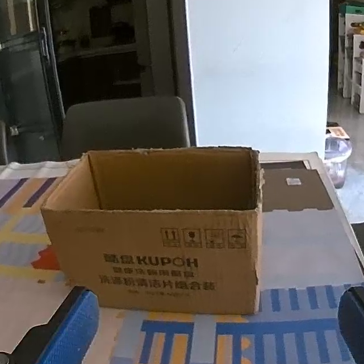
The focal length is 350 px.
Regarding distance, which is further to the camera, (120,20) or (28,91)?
(120,20)

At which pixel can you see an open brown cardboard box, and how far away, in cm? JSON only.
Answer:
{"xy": [156, 231], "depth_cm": 33.7}

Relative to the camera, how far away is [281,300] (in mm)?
396

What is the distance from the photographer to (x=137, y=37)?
1.68 metres

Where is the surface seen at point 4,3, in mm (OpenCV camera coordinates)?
(-992, -968, 1561)

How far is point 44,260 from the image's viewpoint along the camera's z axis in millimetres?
517

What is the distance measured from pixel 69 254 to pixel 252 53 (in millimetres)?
1255

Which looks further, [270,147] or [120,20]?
[120,20]

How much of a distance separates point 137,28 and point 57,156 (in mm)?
853

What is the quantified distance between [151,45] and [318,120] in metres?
0.88

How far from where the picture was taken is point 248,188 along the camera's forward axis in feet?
1.50

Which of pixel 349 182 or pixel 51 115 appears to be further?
pixel 349 182

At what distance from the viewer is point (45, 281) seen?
1.548 feet

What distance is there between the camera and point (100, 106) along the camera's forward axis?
0.96 metres

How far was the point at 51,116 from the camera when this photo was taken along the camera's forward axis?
180.7cm

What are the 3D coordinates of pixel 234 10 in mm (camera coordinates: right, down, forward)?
(201, -708, 1310)

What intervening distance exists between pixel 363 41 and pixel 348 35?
0.870ft

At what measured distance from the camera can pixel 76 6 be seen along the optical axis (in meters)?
3.39
